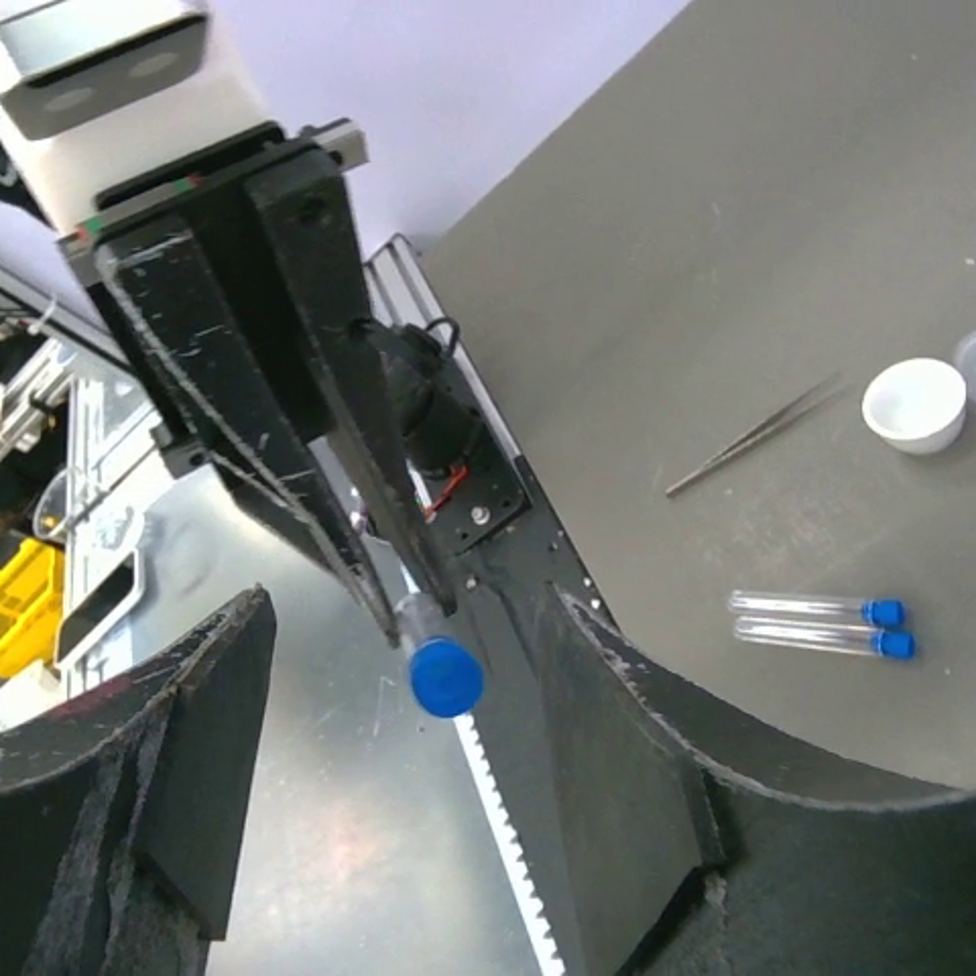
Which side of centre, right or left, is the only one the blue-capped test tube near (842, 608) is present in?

right

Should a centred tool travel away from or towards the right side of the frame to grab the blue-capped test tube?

towards

